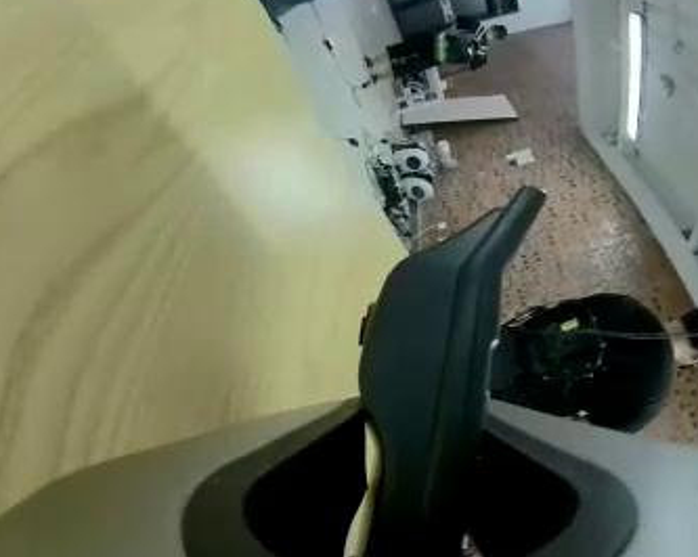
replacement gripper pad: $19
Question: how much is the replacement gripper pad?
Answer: 19 dollars

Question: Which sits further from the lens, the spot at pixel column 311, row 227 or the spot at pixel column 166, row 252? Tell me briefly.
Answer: Probably the spot at pixel column 311, row 227.

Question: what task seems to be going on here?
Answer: it's not clear, but the gripper is over or beside a bare wood-look surface and no obvious object is being handled.

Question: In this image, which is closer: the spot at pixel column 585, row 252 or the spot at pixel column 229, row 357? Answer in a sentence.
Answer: That's the spot at pixel column 229, row 357.

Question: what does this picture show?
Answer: a tilted view from a gripper beside a pale wood-look surface, with a speckled brown floor, a black chair and some cluttered equipment in the background.

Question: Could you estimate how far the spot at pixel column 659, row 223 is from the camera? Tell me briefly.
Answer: Maybe 2253 mm.

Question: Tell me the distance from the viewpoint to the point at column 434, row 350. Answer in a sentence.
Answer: It's about 86 mm away.

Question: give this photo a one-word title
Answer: workshop

